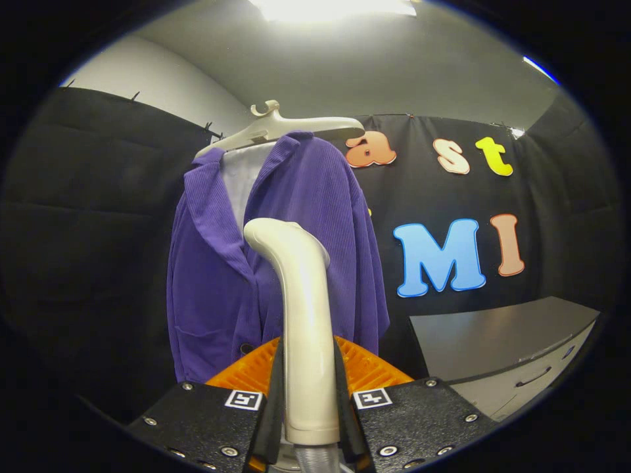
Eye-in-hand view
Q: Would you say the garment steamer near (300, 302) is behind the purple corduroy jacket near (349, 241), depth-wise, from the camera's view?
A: No.
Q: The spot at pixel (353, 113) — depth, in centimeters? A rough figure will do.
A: The camera is 253 cm from the spot at pixel (353, 113).
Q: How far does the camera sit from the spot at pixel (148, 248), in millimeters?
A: Somewhere near 706 mm.
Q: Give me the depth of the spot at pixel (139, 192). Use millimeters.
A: I'd say 684 mm.
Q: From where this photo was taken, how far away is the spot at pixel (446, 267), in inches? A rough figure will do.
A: It's about 27 in away.
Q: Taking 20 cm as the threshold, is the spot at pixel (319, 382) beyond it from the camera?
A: No.
